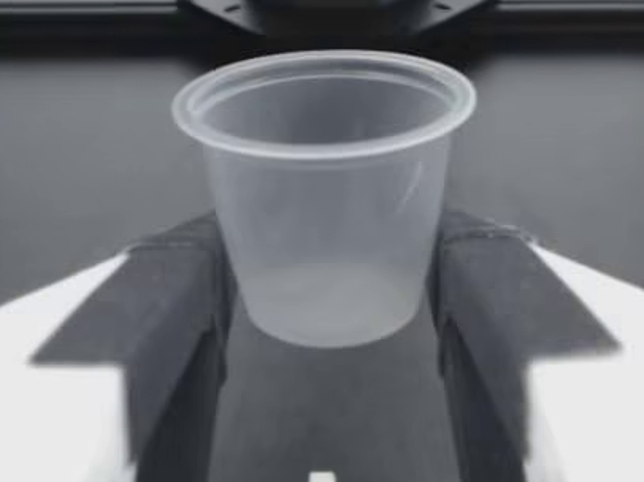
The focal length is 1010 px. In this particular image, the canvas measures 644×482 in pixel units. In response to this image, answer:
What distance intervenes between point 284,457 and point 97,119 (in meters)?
0.257

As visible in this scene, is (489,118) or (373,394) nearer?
(373,394)

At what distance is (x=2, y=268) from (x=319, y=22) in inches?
9.60

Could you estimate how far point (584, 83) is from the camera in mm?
560

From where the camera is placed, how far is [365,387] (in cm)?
38.5

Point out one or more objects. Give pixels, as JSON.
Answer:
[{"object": "cup", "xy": [321, 195]}]

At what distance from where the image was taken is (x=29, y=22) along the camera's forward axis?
0.627 meters

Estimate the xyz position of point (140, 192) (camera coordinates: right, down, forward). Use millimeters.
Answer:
(-88, -23, 491)

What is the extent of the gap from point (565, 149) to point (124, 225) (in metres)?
0.221

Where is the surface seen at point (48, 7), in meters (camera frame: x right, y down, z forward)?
(-0.171, -0.146, 0.629)

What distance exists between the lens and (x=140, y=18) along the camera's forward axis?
24.50 inches

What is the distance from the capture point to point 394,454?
1.181 feet

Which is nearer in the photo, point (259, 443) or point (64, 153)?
point (259, 443)

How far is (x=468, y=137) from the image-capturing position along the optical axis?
0.520 m

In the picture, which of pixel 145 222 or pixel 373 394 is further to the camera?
pixel 145 222

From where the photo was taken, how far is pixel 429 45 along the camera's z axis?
597 mm

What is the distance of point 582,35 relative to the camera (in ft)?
1.989

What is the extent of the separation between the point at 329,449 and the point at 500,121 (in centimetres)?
23.6
